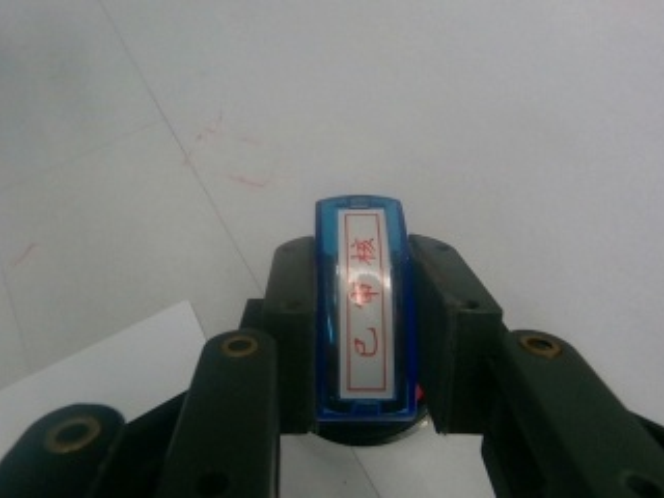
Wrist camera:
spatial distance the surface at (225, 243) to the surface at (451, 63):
154 millimeters
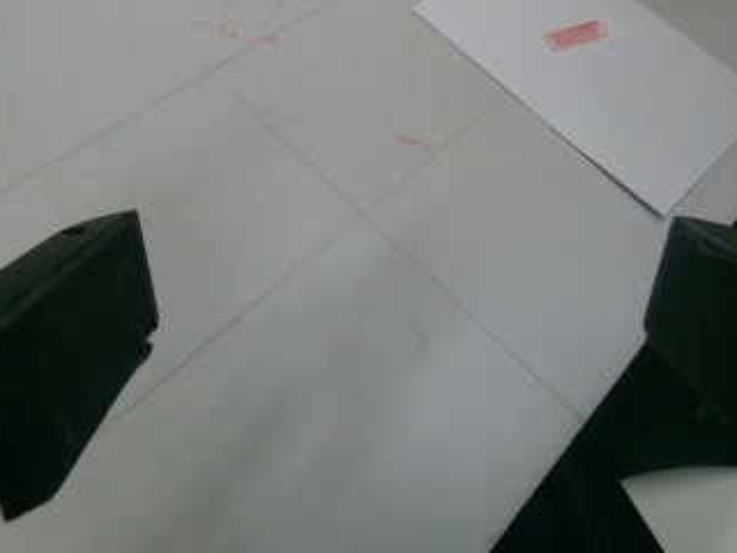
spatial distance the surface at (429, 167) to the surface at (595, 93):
94 millimeters
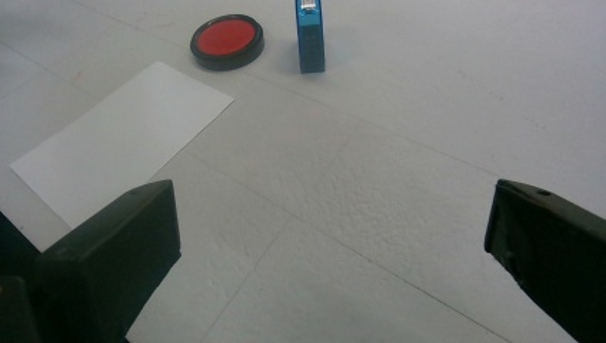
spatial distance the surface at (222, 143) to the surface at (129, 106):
101 millimeters
